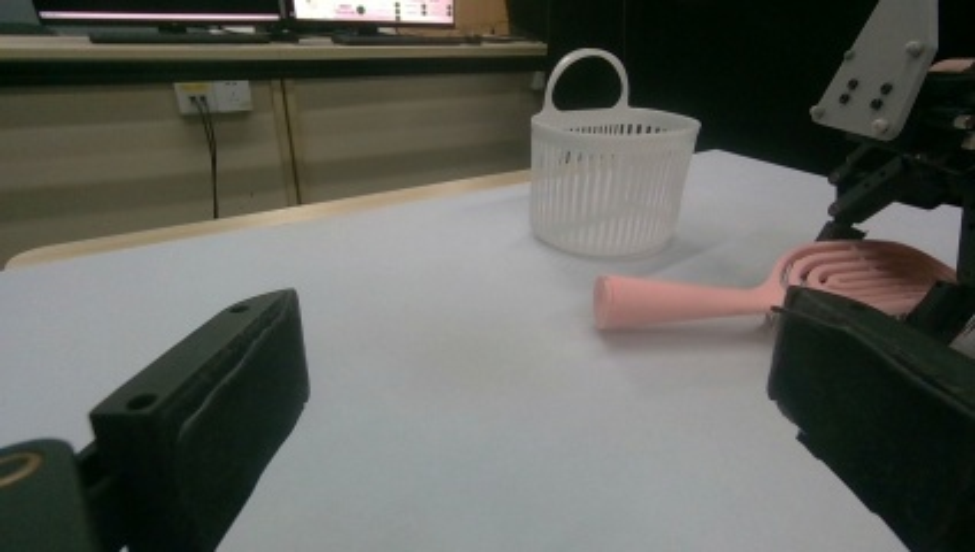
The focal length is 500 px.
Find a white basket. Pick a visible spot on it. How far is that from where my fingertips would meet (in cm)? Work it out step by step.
Where the fingertips would meet: at (531, 309), depth ~ 11.4 cm
White basket: at (610, 155), depth ~ 33.6 cm
Forward = object depth - fingertip depth = 33.6 - 11.4 = 22.2 cm
Right of the fingertips ~ 7.2 cm
Down from the fingertips ~ -8.9 cm
Distance = sqrt(forward**2 + right**2 + down**2) = sqrt(22.2**2 + 7.2**2 + (-8.9)**2) = 25.0 cm
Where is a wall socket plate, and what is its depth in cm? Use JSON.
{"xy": [224, 95], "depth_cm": 125.9}
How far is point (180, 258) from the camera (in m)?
0.356
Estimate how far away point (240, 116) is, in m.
1.327
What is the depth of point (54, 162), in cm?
115.0
